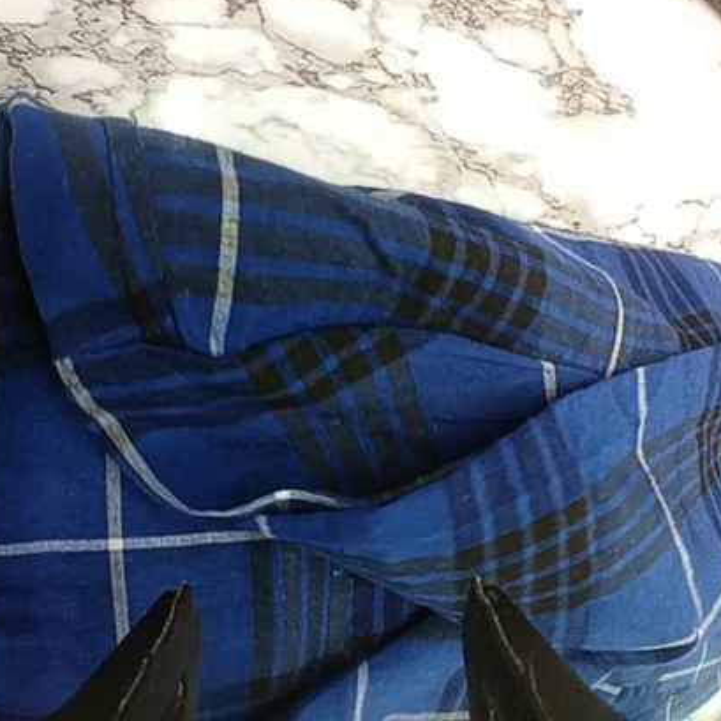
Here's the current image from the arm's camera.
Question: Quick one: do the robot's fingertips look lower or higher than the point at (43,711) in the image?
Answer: higher

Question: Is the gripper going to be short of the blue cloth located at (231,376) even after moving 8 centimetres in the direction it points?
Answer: nope

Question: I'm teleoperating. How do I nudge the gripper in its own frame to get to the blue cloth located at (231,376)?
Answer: 2.1 centimetres left; 2.2 centimetres up; 4.5 centimetres forward

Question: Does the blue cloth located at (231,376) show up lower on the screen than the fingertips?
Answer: nope

